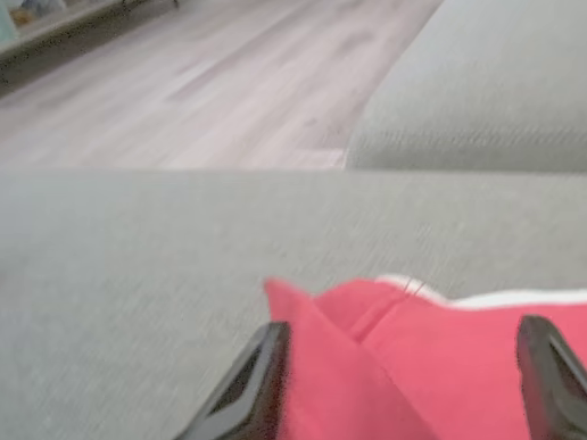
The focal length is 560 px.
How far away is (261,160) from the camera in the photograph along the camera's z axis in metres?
1.344

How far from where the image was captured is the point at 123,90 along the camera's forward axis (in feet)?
6.742

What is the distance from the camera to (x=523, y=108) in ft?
1.511

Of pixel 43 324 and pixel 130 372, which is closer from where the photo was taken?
pixel 130 372

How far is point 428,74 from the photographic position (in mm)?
549

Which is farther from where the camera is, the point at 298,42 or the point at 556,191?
the point at 298,42

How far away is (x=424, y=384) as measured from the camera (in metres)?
0.180

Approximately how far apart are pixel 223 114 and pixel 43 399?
1452 mm

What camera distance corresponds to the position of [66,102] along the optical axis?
207.5cm

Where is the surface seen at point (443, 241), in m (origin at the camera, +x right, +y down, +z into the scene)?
(0.072, 0.010, 0.267)

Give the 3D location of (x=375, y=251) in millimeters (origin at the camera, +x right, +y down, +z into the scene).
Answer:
(40, 15, 272)

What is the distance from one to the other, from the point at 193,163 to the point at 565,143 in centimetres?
108.5

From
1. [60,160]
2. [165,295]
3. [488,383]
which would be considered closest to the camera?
[488,383]

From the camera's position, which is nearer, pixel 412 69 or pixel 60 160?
pixel 412 69

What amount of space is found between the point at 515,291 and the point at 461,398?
0.069 m

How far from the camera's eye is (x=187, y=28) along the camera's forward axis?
8.660 ft

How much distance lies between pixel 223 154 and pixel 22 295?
1.124m

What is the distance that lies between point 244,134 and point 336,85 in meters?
0.327

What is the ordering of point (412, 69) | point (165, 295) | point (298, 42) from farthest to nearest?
point (298, 42), point (412, 69), point (165, 295)

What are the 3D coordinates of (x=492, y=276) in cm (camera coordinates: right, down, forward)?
(8.6, 2.4, 23.3)

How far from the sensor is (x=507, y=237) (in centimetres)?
25.7

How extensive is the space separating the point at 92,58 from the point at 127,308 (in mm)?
2450

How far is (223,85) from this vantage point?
186.1 cm
